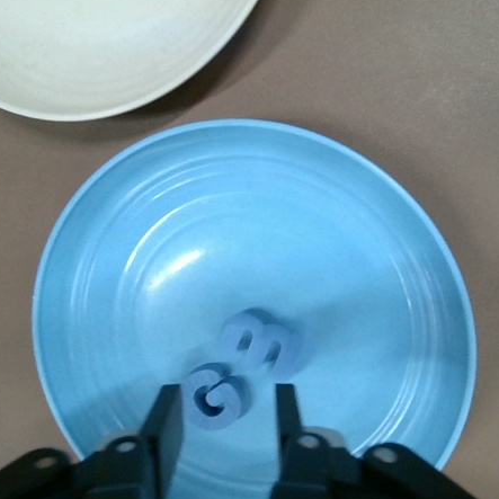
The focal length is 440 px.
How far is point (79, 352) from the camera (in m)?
0.220
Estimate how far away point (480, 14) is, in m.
0.178
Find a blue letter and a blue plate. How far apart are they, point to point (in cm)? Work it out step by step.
Blue letter: pixel (220, 392), depth ≈ 20.7 cm
Blue plate: pixel (62, 267), depth ≈ 20.8 cm
Difference in the image plane ≈ 9.6 cm
Depth difference = 20.8 - 20.7 = 0.1 cm
Total distance = sqrt(difference in the image plane^2 + depth difference^2) = sqrt(9.6^2 + 0.1^2) = 9.6 cm
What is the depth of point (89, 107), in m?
0.203
